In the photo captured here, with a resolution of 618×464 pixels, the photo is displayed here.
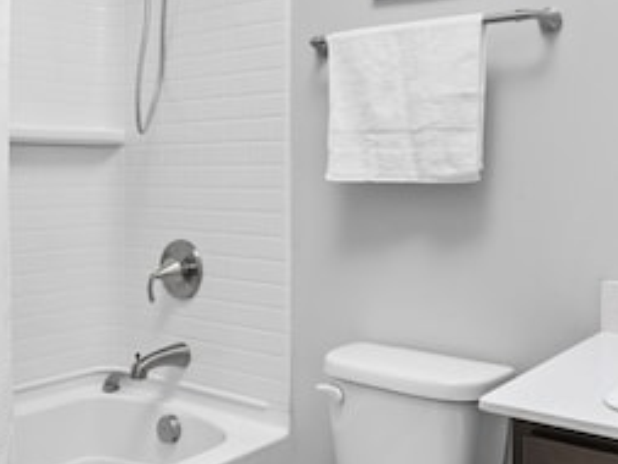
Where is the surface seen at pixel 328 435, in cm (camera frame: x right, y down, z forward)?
(5, 52, 212)

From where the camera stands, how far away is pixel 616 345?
5.01ft

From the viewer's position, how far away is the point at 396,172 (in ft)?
5.95

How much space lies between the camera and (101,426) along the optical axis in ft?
8.15

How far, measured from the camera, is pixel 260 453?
2123 millimetres

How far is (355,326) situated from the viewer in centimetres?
205

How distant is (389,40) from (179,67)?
81 cm

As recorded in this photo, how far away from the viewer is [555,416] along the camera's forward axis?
45.6 inches

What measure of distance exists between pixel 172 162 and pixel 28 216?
43 cm

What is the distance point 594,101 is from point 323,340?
93 cm

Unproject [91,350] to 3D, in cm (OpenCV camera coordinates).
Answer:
(-67, 36, 258)

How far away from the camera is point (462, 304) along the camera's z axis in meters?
1.85

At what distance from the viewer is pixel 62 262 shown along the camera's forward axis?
246cm

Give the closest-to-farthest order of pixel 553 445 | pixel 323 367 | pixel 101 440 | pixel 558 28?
1. pixel 553 445
2. pixel 558 28
3. pixel 323 367
4. pixel 101 440

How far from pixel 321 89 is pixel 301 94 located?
0.06m

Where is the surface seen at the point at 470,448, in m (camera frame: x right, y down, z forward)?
(0.34, 0.44, 1.68)

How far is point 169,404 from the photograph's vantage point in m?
2.41

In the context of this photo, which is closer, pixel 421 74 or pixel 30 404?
pixel 421 74

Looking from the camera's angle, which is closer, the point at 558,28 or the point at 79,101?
the point at 558,28

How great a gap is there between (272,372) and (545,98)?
1058 mm

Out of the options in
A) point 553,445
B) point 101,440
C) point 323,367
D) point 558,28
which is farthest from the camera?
point 101,440

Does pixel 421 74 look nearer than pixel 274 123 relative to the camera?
Yes

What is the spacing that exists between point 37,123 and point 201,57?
517 mm
